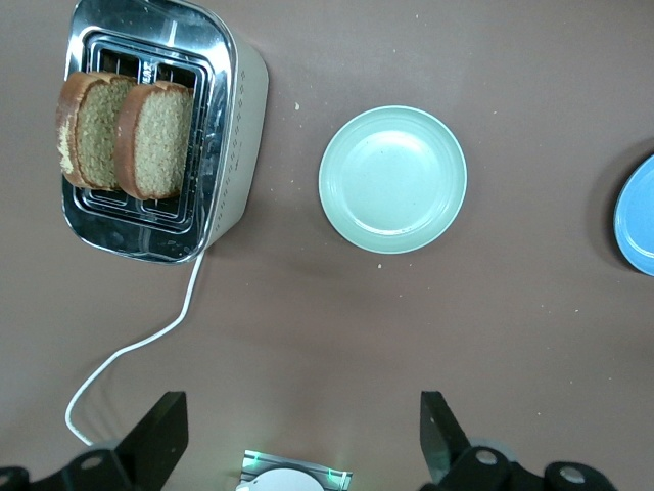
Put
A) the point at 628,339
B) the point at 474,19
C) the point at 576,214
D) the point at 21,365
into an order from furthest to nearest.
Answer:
the point at 21,365, the point at 628,339, the point at 576,214, the point at 474,19

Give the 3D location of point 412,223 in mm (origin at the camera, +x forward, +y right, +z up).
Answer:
(563, 116, 38)

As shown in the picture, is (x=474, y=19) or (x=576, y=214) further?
(x=576, y=214)

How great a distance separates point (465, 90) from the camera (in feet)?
1.697

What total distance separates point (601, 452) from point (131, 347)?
0.811 m

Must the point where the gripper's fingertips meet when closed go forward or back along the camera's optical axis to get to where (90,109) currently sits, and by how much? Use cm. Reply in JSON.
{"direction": "forward", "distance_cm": 16.9}

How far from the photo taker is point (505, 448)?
0.678 m

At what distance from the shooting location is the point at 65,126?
32.1 cm

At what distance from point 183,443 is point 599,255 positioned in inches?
24.55

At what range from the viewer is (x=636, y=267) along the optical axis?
21.98 inches

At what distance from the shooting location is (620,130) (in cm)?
52.5

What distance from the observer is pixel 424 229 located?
1.830ft

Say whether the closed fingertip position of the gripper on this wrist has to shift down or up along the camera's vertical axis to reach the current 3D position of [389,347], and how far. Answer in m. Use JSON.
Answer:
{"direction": "down", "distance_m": 0.092}

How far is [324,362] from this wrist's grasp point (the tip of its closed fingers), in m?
0.491

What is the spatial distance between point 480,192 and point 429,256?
11.4cm

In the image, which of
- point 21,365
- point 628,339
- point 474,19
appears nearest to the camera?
point 474,19

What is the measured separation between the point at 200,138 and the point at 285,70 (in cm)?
20.5

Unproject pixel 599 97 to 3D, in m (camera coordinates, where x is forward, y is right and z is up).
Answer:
(0.514, 0.352, 0.199)

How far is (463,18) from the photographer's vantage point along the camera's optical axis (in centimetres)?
49.3

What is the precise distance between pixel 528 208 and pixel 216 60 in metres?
0.449

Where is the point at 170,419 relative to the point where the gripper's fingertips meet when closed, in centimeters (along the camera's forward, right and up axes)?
(-2.9, -4.5, 0.4)

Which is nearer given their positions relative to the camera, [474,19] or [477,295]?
[474,19]

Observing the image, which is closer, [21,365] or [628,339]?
[628,339]

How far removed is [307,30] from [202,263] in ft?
1.165

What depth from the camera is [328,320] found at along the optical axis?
2.029ft

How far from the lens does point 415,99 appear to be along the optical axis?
523 millimetres

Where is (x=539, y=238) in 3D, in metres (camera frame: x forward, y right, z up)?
(0.570, 0.302, 0.016)
